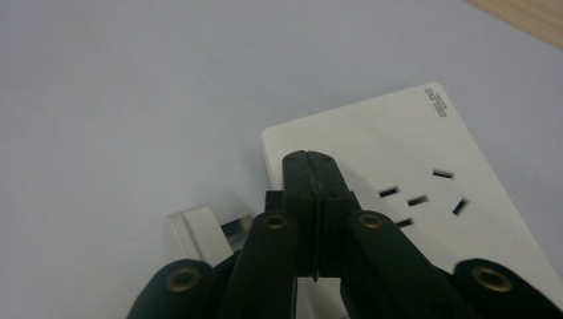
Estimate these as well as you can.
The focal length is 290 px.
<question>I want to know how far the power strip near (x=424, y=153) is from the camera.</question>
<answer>11.7cm</answer>
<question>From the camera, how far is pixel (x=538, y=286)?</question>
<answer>9.7cm</answer>
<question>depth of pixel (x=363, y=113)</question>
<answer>12.6cm</answer>
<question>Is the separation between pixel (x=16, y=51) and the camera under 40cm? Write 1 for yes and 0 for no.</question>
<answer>1</answer>
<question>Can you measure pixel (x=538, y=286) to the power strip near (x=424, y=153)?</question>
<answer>5.7cm</answer>
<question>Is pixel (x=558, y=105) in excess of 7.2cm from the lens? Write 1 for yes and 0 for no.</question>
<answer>1</answer>
